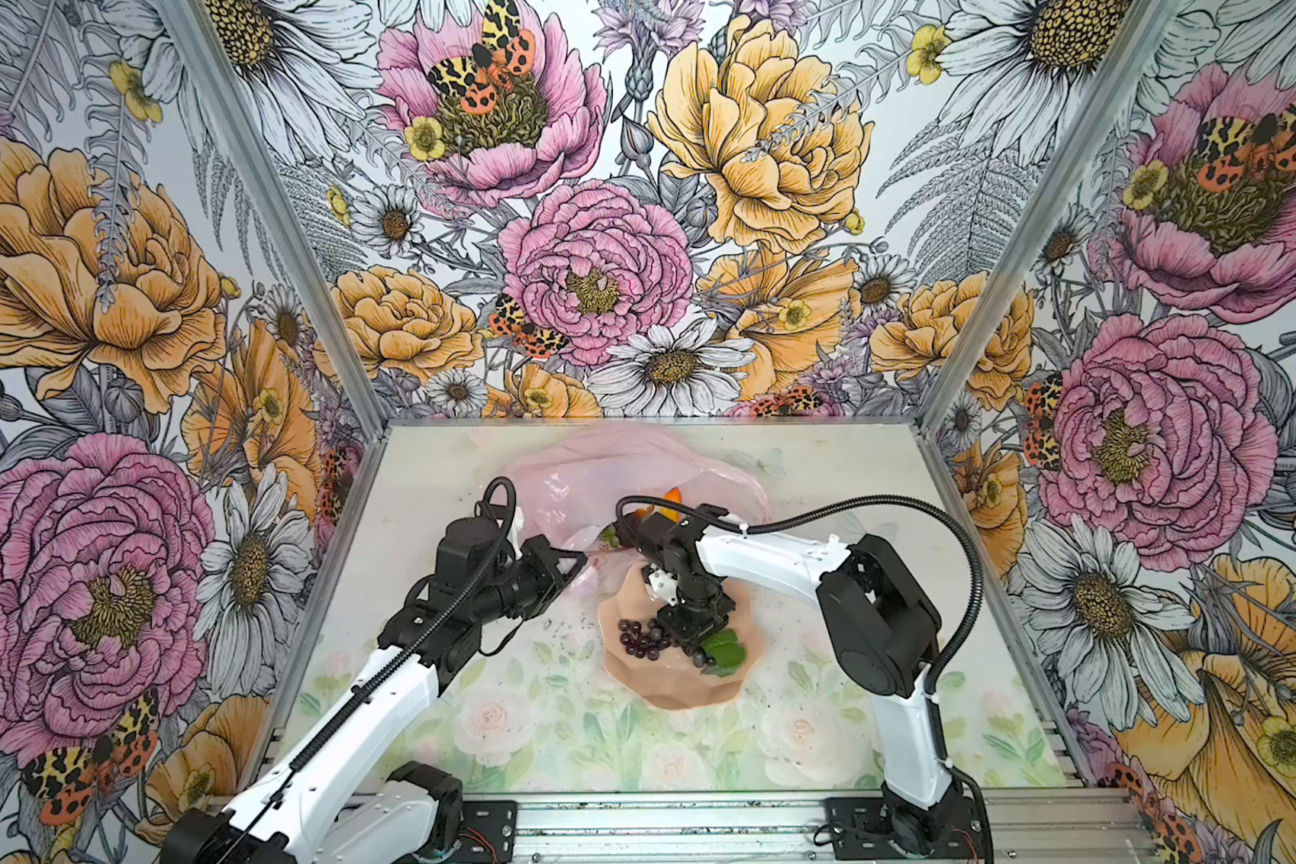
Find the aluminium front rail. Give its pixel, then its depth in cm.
(561, 844), 74.8 cm
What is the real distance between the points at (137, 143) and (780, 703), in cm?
109.3
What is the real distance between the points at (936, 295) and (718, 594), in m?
0.71
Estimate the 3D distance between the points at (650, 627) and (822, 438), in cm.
59.0
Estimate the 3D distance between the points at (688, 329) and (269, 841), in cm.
96.5
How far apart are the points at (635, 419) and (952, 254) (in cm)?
67.0
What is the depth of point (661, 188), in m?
0.92
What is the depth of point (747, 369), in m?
1.19
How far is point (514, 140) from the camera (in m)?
0.87
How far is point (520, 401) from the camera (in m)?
1.25
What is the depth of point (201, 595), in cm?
77.1
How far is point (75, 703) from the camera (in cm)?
59.2
